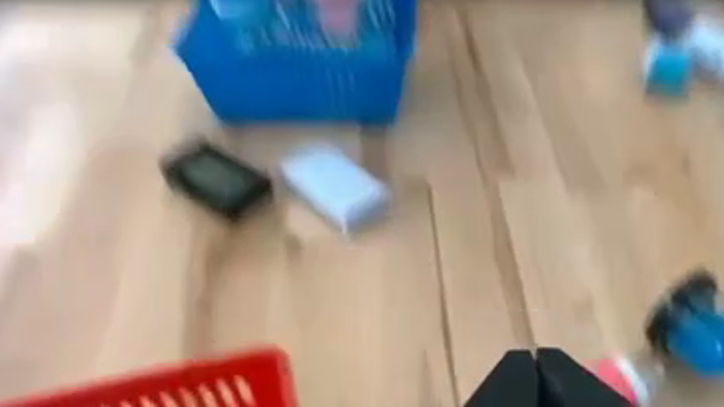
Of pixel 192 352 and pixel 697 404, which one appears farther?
pixel 192 352

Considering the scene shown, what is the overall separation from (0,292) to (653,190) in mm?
383

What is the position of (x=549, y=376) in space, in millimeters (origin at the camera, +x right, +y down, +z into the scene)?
(26, 24, 87)

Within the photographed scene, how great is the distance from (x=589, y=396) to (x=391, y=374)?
0.24 m

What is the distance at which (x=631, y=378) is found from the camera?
0.27m

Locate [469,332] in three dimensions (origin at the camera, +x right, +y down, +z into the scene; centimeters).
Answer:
(5.6, 6.7, 32.9)

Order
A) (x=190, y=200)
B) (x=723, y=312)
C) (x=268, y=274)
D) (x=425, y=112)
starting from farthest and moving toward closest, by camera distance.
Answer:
(x=425, y=112)
(x=190, y=200)
(x=268, y=274)
(x=723, y=312)

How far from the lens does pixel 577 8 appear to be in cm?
59.4

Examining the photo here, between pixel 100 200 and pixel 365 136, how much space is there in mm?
169

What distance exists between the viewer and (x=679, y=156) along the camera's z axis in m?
0.43

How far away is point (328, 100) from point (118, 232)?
155 mm

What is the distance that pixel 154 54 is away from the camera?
0.55 metres

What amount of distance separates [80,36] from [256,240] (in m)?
0.29

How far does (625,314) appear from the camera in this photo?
329 mm

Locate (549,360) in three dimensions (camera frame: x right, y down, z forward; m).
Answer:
(0.029, 0.024, 0.095)

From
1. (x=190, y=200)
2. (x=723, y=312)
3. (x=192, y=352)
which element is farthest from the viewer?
(x=190, y=200)

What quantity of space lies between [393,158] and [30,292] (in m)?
0.22

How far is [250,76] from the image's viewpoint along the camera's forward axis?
44.7 cm

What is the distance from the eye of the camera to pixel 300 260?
0.38m

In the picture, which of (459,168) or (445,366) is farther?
(459,168)

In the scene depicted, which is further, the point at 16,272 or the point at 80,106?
the point at 80,106

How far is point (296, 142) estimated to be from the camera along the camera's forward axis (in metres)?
0.46

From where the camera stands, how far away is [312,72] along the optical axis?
0.44m
